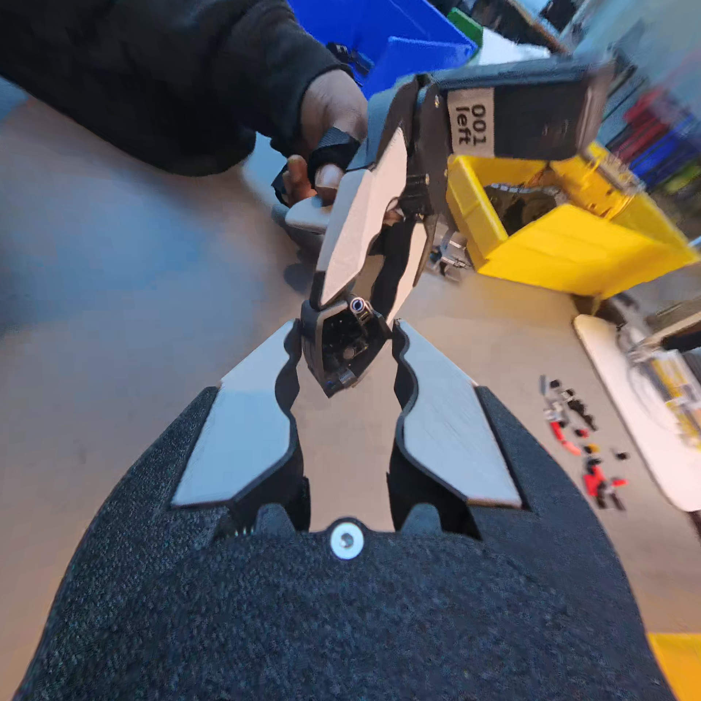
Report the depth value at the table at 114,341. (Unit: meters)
Approximately 0.16 m.
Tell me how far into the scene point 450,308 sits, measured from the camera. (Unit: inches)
That's 11 in.
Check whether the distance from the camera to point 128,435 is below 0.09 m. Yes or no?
No
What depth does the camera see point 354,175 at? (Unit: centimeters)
Looks like 13 cm.
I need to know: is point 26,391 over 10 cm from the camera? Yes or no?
Yes
